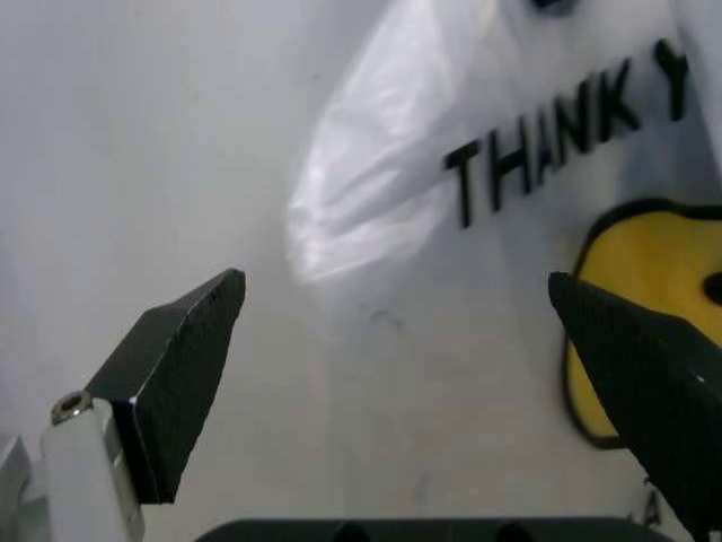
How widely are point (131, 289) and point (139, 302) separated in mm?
11

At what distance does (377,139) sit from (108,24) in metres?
0.215

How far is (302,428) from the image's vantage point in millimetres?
276

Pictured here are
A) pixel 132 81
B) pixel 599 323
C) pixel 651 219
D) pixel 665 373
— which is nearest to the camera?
pixel 665 373

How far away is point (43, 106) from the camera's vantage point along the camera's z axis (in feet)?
1.009

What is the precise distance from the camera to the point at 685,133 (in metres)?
0.160

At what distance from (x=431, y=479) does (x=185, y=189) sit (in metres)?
0.234

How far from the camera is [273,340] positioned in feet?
0.882

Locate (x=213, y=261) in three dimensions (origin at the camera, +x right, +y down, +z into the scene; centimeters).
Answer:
(-10.8, -0.8, 27.4)

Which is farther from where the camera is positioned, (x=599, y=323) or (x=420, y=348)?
(x=420, y=348)

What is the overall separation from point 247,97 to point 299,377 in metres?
0.149

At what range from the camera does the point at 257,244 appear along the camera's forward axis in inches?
10.10

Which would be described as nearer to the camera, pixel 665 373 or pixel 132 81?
pixel 665 373

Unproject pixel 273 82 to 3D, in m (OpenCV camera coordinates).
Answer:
(-0.052, -0.090, 0.227)

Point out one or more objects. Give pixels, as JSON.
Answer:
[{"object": "bag", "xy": [508, 215]}]

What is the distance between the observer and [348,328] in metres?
0.243

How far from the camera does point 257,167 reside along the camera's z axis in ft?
0.799

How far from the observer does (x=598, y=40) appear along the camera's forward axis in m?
0.159
